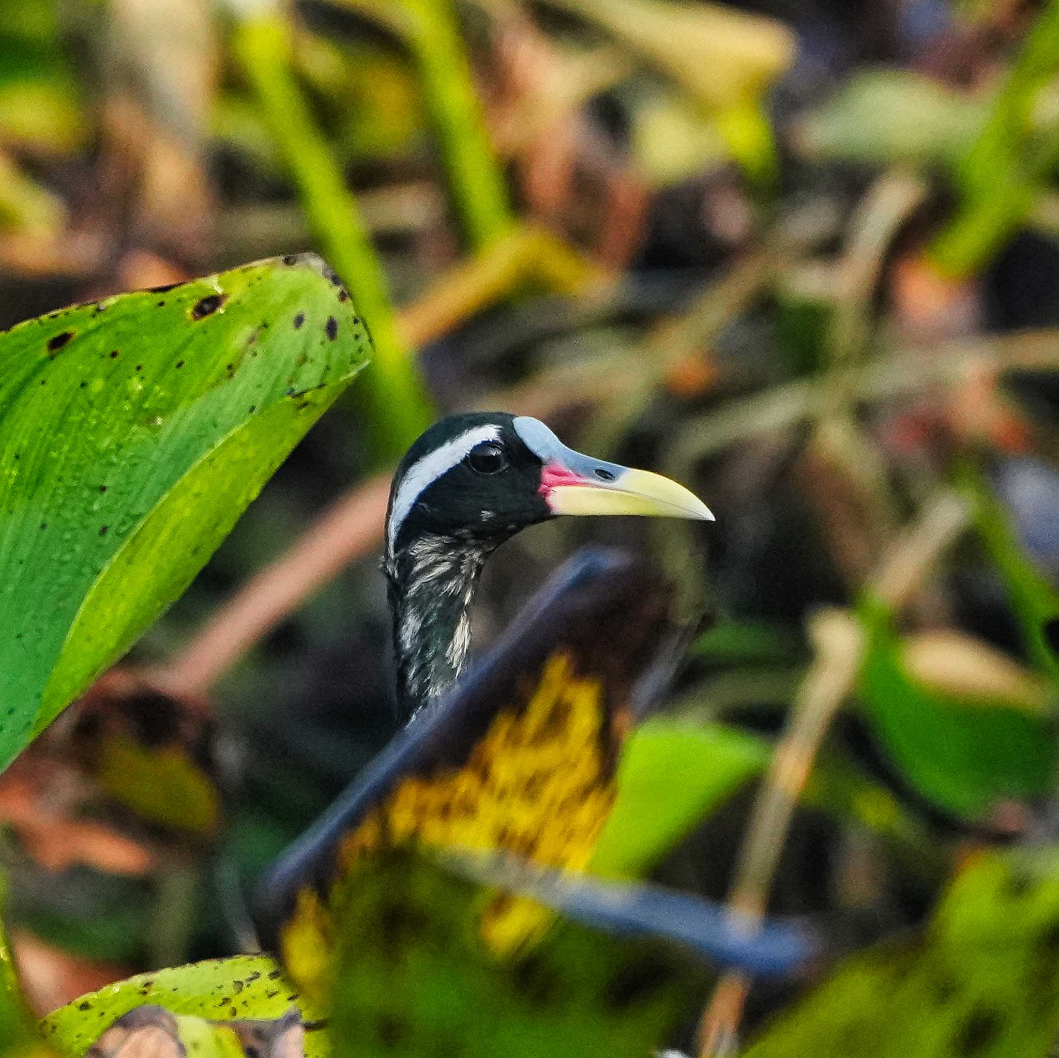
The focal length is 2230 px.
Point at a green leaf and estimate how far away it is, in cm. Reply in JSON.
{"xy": [670, 788], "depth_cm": 49.4}
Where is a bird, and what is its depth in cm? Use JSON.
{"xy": [478, 516], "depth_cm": 42.0}
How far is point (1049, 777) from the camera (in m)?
0.712
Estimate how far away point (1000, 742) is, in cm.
71.9
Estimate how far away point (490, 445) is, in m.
0.408
